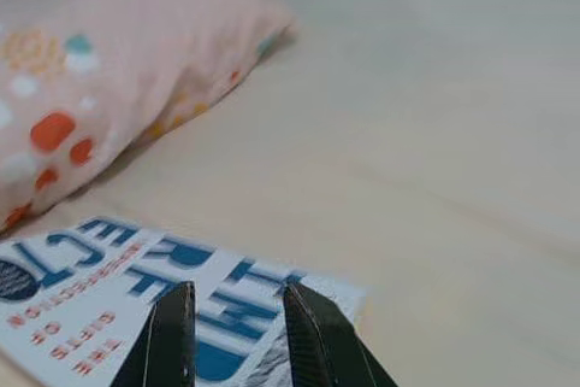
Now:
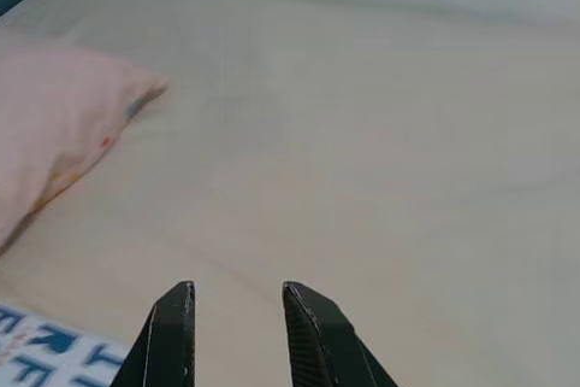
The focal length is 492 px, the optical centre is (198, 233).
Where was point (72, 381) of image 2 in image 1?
[213, 297]
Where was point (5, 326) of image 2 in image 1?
[115, 237]
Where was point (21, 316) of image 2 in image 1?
[135, 229]
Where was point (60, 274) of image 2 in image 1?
[185, 192]
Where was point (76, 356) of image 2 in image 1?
[214, 271]
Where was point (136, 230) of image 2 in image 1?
[281, 152]
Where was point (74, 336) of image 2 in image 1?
[208, 251]
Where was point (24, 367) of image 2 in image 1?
[142, 278]
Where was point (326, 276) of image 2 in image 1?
[574, 199]
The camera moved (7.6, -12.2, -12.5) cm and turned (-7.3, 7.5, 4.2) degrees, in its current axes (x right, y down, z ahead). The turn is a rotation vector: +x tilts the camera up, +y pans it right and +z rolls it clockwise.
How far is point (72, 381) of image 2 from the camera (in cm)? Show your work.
Same point in image 1: (213, 297)
Lens distortion: small
Without the rotation = (213, 297) rotated by (7.3, -7.5, -4.2) degrees = (151, 235)
Parallax in y = 235 − 381 = -146 px
Pixels from centre = 235 − 233 = 2 px
Depth = (focal length × move down − pixels from centre × move ahead) / parallax = (492 × (-12.2) − 2 × (-12.5)) / (-146) = (-6002.4 − (-25)) / (-146) = -5977.4 / (-146) = 40.9 cm
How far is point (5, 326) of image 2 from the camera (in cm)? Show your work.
Same point in image 1: (115, 237)
Lens distortion: small
Without the rotation = (115, 237) rotated by (7.3, -7.5, -4.2) degrees = (44, 182)
Parallax in y = 182 − 326 = -144 px
Pixels from centre = 182 − 233 = -51 px
Depth = (focal length × move down − pixels from centre × move ahead) / parallax = (492 × (-12.2) − (-51) × (-12.5)) / (-144) = (-6002.4 − 637.5) / (-144) = -6639.9 / (-144) = 46.1 cm
